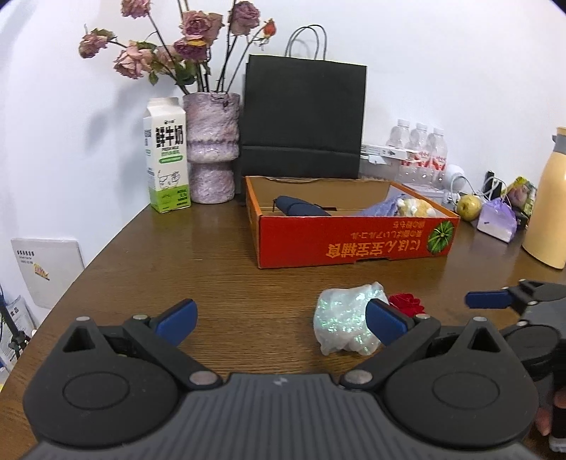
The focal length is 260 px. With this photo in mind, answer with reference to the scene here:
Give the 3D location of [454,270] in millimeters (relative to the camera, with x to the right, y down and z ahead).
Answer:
(272, 54, 347)

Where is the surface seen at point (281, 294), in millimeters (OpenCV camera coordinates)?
(0, 65, 291)

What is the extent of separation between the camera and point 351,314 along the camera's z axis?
187 mm

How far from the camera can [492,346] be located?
0.066 meters

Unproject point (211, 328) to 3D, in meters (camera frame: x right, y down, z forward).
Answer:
(-0.066, 0.088, 0.234)

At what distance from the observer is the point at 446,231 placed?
366mm

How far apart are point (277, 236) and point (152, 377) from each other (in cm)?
26.4

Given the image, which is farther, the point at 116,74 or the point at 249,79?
the point at 116,74

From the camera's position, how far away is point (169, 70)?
40.9 cm

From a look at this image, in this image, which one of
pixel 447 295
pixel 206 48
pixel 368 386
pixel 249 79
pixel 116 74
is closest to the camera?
pixel 368 386

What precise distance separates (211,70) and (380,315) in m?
0.645

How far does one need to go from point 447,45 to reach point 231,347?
919 mm

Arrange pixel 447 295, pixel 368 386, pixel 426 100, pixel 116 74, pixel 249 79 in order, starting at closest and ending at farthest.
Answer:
pixel 368 386 → pixel 447 295 → pixel 249 79 → pixel 116 74 → pixel 426 100

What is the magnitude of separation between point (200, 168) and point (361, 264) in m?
0.383

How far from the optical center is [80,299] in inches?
9.48

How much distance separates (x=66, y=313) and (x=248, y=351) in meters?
0.216

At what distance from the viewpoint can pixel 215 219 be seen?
0.487 m

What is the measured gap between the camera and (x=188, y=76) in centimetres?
44.5

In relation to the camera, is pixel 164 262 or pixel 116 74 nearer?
pixel 164 262

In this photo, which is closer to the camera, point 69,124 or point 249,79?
point 249,79

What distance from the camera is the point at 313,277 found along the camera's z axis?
32.4 cm

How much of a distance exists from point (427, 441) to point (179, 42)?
52.5 cm

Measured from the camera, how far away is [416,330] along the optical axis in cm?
8.4
